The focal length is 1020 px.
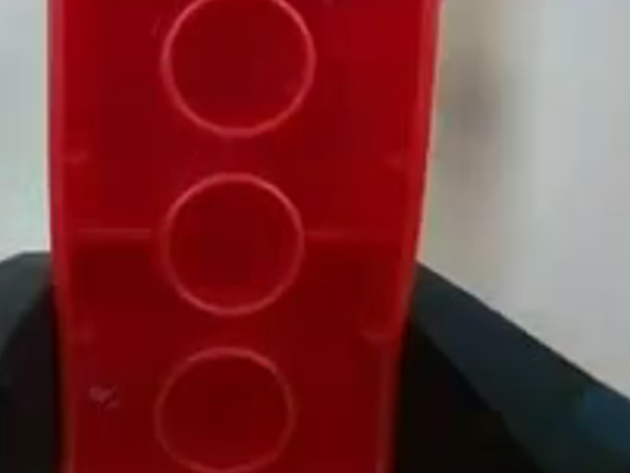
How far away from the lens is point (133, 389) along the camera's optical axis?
91 mm

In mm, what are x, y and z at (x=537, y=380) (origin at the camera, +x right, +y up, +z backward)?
(16, -10, -82)

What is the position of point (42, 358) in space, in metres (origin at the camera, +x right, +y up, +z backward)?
(-0.023, -0.010, -0.084)

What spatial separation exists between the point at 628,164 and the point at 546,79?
25 mm

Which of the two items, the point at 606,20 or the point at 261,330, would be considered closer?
the point at 261,330

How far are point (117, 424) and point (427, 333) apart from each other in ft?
0.093

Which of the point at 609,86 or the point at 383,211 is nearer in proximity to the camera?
the point at 383,211

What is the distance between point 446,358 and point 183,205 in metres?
0.025

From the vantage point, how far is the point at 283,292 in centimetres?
9.1

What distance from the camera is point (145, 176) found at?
0.087 m

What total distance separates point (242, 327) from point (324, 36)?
0.086ft

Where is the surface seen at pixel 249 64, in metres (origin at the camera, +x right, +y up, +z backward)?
(-0.006, 0.014, -0.085)

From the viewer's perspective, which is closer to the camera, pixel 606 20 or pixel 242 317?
pixel 242 317

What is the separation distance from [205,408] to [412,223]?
0.080 ft

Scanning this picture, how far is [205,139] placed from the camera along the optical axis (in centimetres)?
8.6

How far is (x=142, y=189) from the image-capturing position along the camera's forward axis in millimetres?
87

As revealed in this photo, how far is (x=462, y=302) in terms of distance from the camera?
0.320 ft

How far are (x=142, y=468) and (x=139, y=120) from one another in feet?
0.104

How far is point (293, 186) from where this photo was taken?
8.8 cm

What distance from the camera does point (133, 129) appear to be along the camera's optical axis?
0.086 metres

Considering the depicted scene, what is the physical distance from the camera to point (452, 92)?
0.785ft
